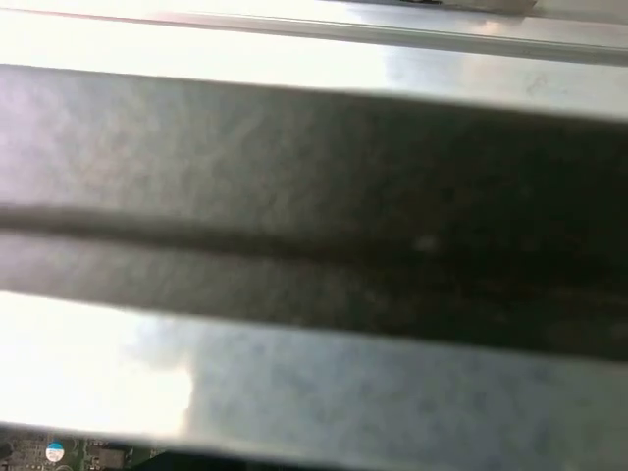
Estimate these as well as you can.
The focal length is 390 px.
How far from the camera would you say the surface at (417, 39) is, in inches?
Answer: About 8.0 in.
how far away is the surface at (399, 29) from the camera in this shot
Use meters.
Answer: About 0.202 m.
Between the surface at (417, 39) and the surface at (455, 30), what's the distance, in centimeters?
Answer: About 2.0 cm.
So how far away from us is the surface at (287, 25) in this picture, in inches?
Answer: About 8.1 in.
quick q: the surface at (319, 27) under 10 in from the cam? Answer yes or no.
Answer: Yes.
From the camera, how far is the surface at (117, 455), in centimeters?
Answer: About 16.1 cm.
